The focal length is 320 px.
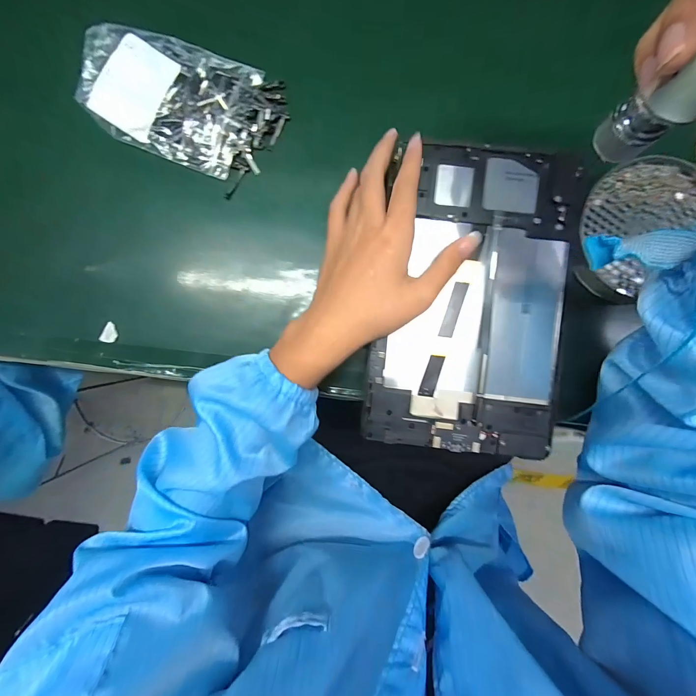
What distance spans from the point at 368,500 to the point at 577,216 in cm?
32.5

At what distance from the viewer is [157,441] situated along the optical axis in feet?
0.935

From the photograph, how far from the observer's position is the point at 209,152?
0.906ft

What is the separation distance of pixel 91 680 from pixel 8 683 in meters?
0.055

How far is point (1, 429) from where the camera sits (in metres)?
0.495

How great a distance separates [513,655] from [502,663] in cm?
1.1

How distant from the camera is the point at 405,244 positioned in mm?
228

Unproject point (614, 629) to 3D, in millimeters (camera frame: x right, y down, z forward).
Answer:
(185, 196, 225)

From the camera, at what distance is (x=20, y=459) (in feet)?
1.851

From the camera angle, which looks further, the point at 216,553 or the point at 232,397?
the point at 216,553

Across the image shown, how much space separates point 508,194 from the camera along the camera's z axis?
25.7 cm

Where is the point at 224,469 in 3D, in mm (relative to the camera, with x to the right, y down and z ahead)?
(-85, 84, 223)

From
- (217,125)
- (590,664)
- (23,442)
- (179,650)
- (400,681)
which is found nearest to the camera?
(400,681)

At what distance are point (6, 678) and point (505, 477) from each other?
51.9 centimetres

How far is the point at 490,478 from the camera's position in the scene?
0.445 m

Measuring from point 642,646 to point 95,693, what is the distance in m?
0.318

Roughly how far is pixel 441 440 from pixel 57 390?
681mm

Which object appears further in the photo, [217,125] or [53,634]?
[217,125]

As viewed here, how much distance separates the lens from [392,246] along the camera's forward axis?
0.223 metres

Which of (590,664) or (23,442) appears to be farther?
(23,442)

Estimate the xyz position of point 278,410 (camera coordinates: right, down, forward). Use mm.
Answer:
(-48, 44, 226)

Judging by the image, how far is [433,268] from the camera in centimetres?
24.1

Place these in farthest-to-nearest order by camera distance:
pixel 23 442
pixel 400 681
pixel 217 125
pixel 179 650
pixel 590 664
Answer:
pixel 23 442 > pixel 217 125 > pixel 590 664 > pixel 179 650 > pixel 400 681
